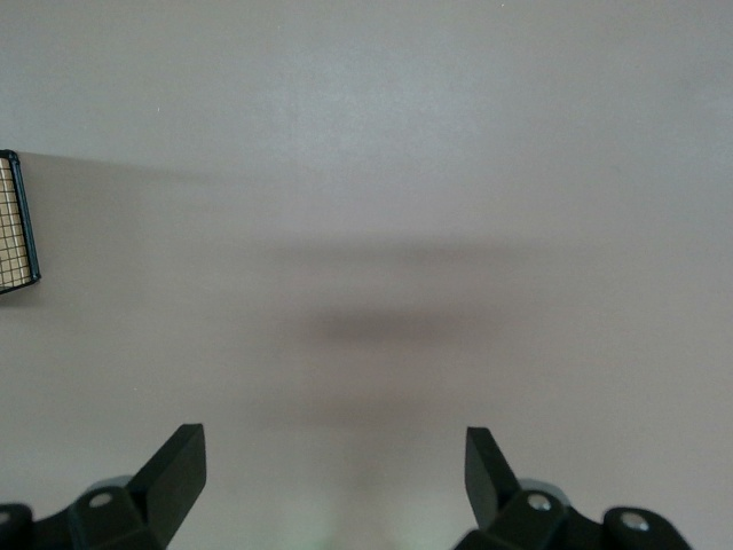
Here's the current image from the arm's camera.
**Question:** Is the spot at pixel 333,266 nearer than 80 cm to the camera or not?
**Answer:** Yes

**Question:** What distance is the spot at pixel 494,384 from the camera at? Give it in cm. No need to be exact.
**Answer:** Approximately 57 cm.

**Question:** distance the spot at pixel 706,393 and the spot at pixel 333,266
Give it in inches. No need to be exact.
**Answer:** 20 in

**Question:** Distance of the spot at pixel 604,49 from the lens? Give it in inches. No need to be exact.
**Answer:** The camera is 19 in from the spot at pixel 604,49.

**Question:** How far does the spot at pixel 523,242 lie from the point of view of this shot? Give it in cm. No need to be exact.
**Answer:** 53 cm.

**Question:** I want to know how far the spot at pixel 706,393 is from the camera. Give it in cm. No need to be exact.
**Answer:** Approximately 57 cm.

